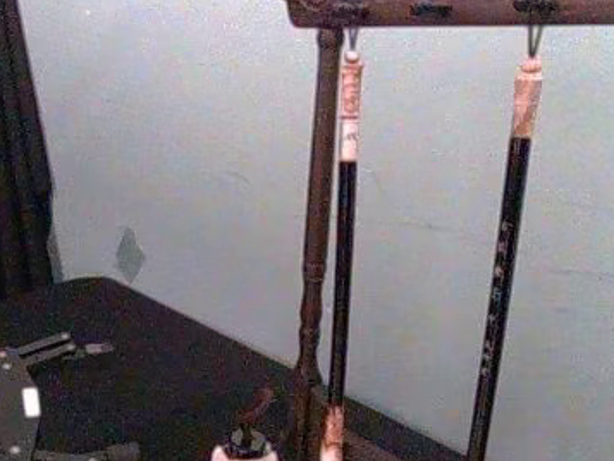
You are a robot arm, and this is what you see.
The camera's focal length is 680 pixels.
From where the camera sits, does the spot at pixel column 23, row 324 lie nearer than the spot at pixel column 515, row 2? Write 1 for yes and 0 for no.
0
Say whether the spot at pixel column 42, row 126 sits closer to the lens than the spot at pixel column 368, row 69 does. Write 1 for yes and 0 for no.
0
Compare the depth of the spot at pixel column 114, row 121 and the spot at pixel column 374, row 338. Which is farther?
the spot at pixel column 114, row 121
